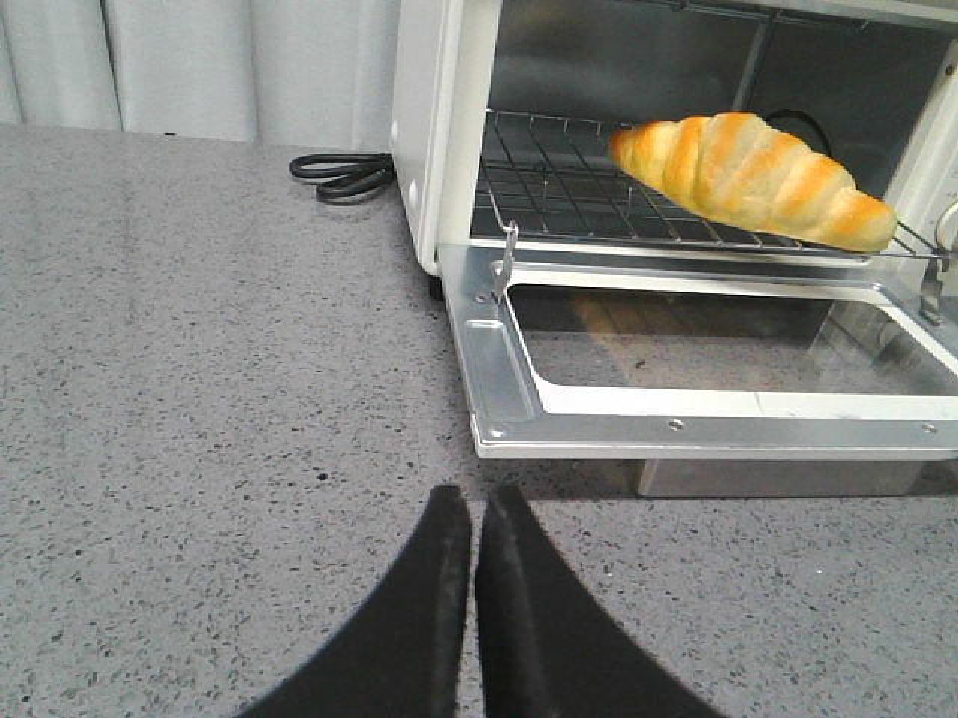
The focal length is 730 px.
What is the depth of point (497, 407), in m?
0.292
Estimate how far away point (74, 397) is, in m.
0.320
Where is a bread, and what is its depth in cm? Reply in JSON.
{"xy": [740, 172], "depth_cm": 37.2}
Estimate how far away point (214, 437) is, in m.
0.309
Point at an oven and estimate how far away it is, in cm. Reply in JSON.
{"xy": [626, 328], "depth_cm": 43.0}
